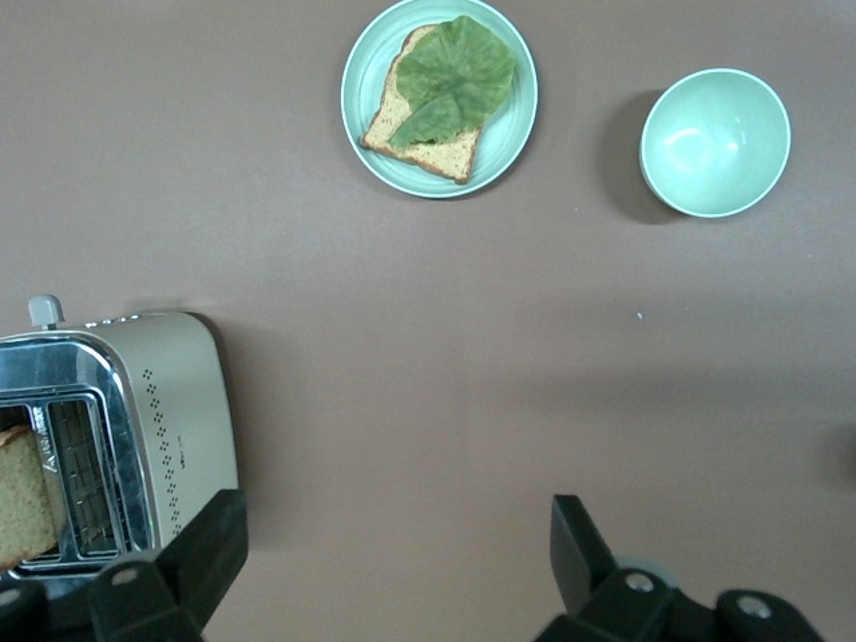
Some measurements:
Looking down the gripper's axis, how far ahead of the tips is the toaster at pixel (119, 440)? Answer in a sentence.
In the gripper's forward direction, the gap from the tips to the toaster at pixel (119, 440) measures 25.8 centimetres.

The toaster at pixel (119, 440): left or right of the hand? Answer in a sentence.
In this image, the toaster at pixel (119, 440) sits on the gripper's left.

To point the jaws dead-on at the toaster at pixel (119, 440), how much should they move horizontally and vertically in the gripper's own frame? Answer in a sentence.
To center the toaster at pixel (119, 440) on the tool axis, the gripper moves 24.9 centimetres to the left and 5.5 centimetres down.

